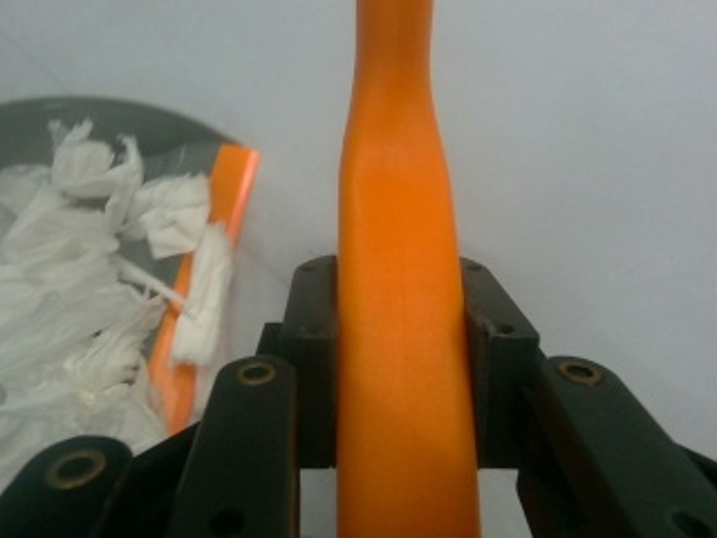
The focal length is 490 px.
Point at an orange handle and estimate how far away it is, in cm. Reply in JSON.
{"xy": [406, 415], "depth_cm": 7.7}
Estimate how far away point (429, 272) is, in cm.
8.9
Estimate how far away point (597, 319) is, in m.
0.168
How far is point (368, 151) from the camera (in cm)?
10.4
